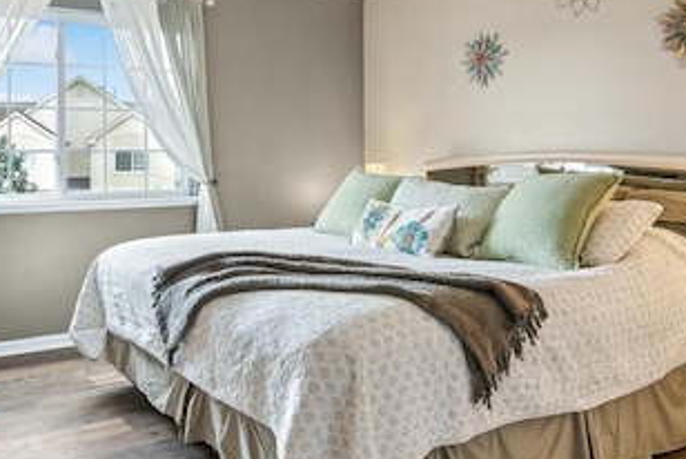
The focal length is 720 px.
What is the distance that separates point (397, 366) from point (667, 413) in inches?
59.9

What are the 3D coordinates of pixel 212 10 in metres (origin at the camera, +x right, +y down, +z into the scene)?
(-0.88, -1.48, 4.66)

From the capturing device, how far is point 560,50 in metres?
4.29

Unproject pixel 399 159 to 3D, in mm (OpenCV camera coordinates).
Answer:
(389, -520, 5338)

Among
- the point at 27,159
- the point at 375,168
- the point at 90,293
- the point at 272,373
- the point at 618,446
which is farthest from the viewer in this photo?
the point at 375,168

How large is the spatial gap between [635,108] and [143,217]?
2873 millimetres

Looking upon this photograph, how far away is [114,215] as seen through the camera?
172 inches

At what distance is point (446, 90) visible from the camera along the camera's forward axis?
4.95 m

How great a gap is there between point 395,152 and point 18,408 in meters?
3.19

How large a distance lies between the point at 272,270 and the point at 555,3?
253 centimetres

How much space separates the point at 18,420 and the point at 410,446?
6.27ft

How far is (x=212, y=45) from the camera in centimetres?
468

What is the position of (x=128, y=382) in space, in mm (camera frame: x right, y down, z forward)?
(-1127, 796, 3667)

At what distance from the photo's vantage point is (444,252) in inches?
141

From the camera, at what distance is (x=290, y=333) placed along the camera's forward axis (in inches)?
87.2

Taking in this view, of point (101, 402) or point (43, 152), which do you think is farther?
point (43, 152)

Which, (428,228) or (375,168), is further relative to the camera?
(375,168)

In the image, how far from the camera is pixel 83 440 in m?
2.93

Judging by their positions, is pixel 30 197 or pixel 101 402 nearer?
pixel 101 402

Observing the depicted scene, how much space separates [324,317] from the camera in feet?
7.28

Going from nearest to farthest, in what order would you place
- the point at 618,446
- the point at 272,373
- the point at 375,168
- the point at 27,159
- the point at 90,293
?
the point at 272,373, the point at 618,446, the point at 90,293, the point at 27,159, the point at 375,168

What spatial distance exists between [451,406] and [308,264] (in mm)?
889

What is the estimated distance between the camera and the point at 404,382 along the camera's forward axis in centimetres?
215
